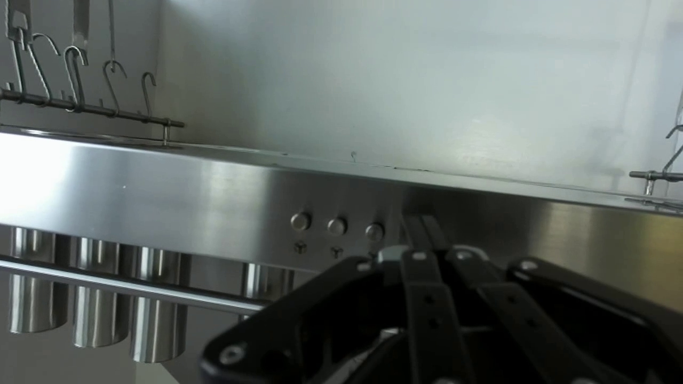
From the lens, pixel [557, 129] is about 0.628 m away.
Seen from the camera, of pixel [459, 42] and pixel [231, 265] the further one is pixel [459, 42].
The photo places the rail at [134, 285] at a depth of 0.233 m.
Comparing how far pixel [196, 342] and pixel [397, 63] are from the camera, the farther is pixel [397, 63].
